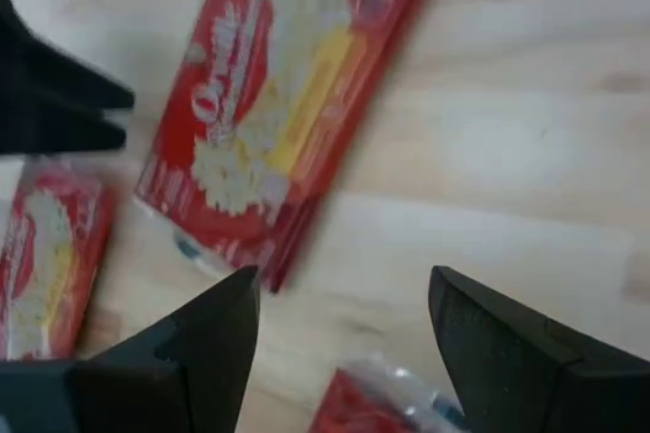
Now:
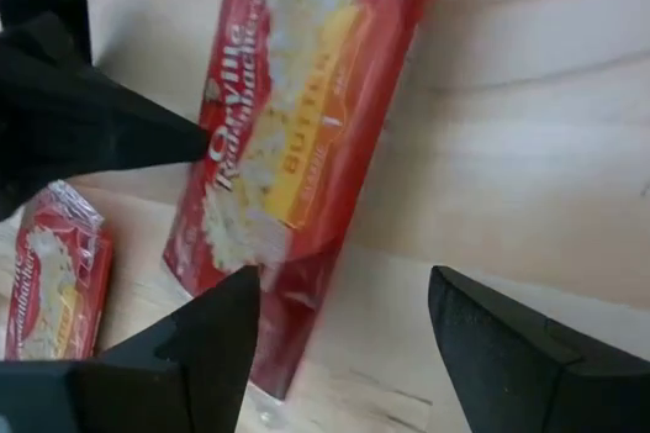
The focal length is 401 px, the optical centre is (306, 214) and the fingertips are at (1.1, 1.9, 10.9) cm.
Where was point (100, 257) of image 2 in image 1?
[99, 216]
